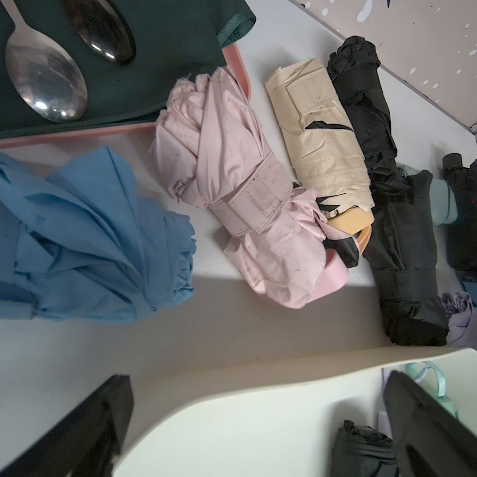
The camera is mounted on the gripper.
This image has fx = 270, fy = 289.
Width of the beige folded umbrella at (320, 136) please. It's about 6.8 cm across.
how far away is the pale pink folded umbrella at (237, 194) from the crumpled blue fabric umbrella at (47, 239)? Just about 10.3 cm.
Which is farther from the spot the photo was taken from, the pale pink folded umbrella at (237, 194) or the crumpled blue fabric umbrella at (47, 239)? The pale pink folded umbrella is more distant.
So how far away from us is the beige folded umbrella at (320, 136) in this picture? Depth: 25.4 cm.
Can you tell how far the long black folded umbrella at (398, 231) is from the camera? Approximately 28.6 cm.
